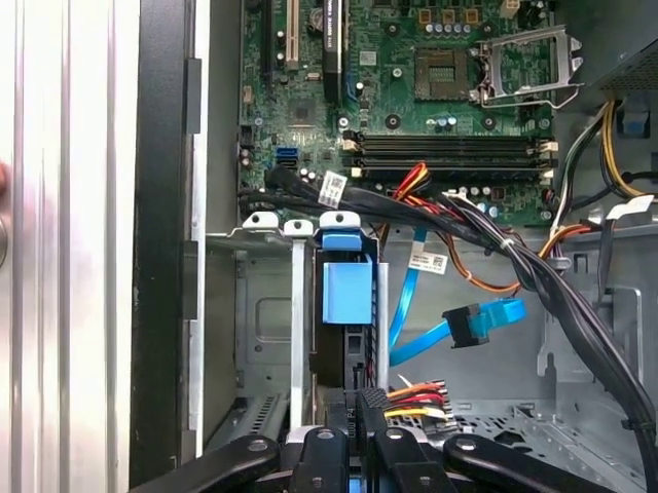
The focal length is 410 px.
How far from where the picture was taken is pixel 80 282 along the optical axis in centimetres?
33.8

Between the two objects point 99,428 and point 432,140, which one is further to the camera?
point 99,428

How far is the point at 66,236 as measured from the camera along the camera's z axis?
0.34 m

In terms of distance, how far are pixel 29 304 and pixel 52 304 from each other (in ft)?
0.07

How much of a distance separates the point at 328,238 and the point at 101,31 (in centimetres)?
31.6

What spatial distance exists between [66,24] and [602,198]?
0.47 meters

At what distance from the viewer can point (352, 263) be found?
0.18 meters

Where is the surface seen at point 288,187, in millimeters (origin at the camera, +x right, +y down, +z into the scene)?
(-24, -41, 261)

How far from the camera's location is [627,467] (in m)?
0.24

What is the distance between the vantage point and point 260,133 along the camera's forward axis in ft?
1.05

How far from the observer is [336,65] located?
25.3cm

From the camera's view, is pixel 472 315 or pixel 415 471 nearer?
pixel 415 471

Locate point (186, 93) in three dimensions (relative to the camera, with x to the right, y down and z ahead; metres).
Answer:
(-0.057, -0.064, 0.166)

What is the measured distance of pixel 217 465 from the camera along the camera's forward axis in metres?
0.10

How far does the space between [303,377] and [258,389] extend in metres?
0.17

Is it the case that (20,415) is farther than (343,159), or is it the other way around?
(20,415)

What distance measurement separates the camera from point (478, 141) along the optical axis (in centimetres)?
31.0

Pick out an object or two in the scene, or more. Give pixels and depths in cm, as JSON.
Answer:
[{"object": "disk", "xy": [348, 291], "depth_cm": 17.5}]
